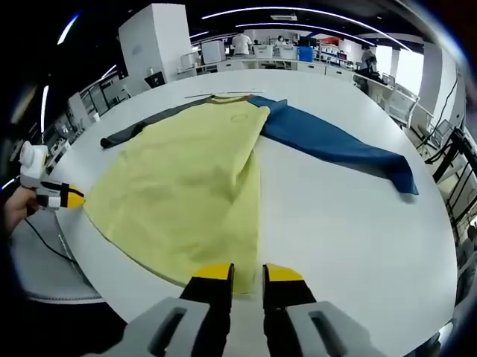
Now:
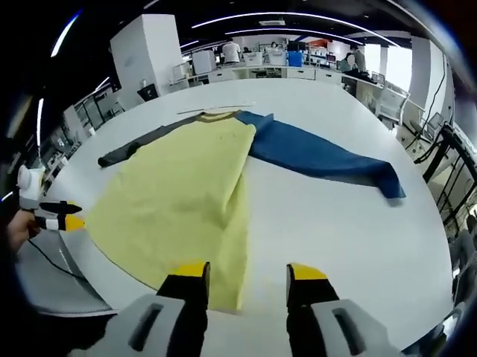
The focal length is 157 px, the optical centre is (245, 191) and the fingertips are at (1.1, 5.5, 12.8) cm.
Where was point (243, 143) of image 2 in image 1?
[255, 124]
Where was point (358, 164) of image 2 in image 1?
[372, 153]
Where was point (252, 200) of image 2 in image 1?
[264, 177]
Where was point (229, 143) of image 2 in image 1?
[241, 123]
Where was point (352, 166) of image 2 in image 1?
[366, 155]
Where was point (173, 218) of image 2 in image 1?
[178, 192]
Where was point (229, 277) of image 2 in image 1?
[237, 254]
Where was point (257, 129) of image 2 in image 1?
[271, 111]
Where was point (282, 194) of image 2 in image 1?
[296, 175]
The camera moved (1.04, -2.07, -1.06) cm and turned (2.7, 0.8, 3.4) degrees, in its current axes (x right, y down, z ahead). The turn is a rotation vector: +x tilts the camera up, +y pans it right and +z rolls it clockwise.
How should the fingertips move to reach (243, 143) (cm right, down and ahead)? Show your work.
Match in image 1: (255, 124)
Lens distortion: too large to triangulate
Depth by eye ≈ 25.4 cm
Right of the camera ≈ -0.4 cm
Down from the camera ≈ -7.9 cm
From the fingertips = (right, down, depth) − fingertips = (-0.4, -7.9, 25.4) − (1.1, 5.5, 12.8) = (-1.5, -13.4, 12.6) cm
Is that point where the fingertips would close? no
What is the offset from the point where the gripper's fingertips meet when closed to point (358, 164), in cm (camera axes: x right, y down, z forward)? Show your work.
Match in image 1: (372, 153)
Lens distortion: too large to triangulate
Depth by eye ≈ 19.8 cm
Right of the camera ≈ 17.7 cm
Down from the camera ≈ -4.3 cm
From the fingertips = (right, down, depth) − fingertips = (17.7, -4.3, 19.8) − (1.1, 5.5, 12.8) = (16.6, -9.8, 7.0) cm
Is that point where the fingertips would close? no
